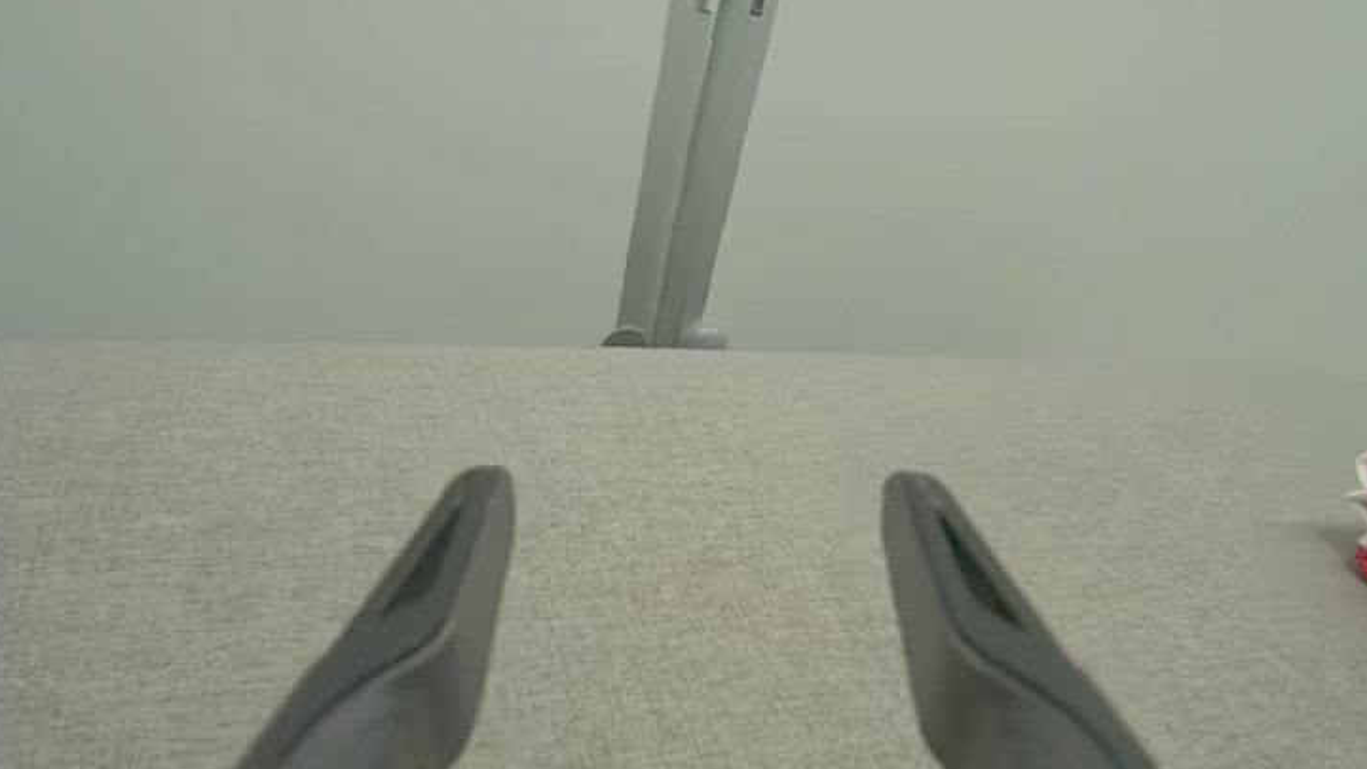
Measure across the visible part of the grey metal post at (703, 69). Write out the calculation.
Actual size ≈ 7.4 cm
Edges: (660, 61), (761, 80)
Size in the image = √((761 - 660)² + (80 - 61)²) = 103 px
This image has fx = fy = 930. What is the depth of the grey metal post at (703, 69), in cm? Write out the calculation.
Distance from the camera = focal length · actual size / size in the image = 930 · 7.4 / 103 = 66.8 cm
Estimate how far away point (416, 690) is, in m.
0.078
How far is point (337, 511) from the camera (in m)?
0.252
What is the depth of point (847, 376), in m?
0.410
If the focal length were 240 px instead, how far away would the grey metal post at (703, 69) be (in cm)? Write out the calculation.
Distance from the camera = focal length · actual size / size in the image = 240 · 7.4 / 103 = 17.2 cm
